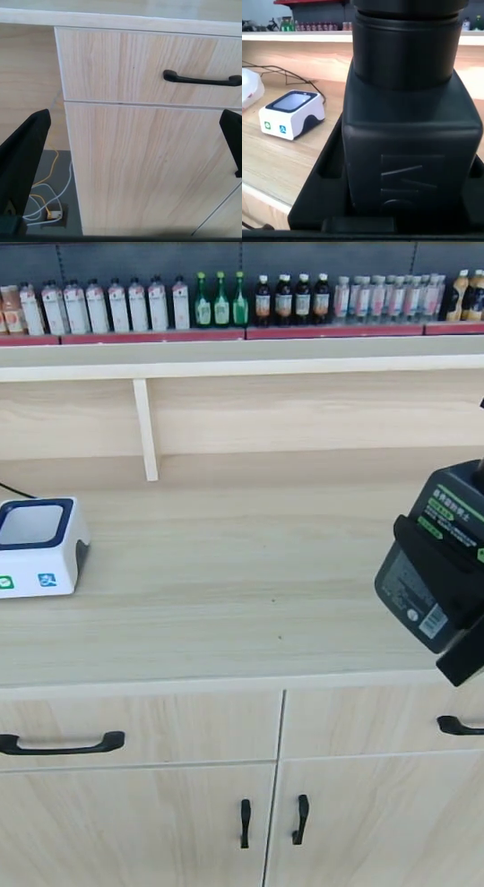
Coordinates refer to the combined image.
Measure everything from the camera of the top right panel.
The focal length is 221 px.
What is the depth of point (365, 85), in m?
0.07
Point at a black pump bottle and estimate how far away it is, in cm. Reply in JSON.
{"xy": [408, 128], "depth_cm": 5.6}
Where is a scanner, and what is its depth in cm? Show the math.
Position in the image: (292, 113)
Edges: (264, 132), (322, 97)
Size in pixels = √((322 - 264)² + (132 - 97)²) = 68 px
True size ≈ 15.0 cm
Distance from the camera = focal length × true size / size in pixels = 221 × 15.0 / 68 = 48.8 cm
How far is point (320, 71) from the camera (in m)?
0.86
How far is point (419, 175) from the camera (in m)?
0.06
